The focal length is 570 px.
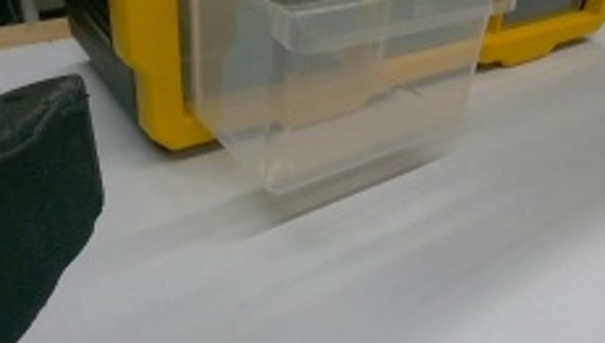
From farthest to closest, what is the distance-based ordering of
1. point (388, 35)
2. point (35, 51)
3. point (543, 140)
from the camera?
point (35, 51) → point (543, 140) → point (388, 35)

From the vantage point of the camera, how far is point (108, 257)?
234 mm

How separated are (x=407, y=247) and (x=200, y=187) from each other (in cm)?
10.2

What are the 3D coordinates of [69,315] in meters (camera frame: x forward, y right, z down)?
(0.210, -0.081, 0.050)

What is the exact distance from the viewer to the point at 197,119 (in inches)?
11.06

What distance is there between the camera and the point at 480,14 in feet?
0.76

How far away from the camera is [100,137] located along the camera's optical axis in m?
0.31

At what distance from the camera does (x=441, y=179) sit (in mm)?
291

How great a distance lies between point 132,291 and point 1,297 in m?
0.15

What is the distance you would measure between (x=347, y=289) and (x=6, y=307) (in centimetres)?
16.5

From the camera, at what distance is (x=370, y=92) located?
0.23m

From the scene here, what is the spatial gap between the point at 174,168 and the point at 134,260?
2.58 inches

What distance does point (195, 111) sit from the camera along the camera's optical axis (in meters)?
0.27

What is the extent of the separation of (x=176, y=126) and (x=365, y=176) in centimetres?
9.6

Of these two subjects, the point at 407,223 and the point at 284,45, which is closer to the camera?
the point at 284,45

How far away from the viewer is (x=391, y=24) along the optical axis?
20.5 cm

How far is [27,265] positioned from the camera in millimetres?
76

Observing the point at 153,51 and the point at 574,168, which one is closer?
the point at 153,51

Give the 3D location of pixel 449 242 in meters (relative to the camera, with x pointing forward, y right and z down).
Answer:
(0.250, 0.065, 0.031)

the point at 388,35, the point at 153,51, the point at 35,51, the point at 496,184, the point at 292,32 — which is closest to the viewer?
the point at 292,32

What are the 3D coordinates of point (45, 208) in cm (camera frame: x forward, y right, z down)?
(7.9, -3.4, 0.5)

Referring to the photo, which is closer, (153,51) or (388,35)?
(388,35)
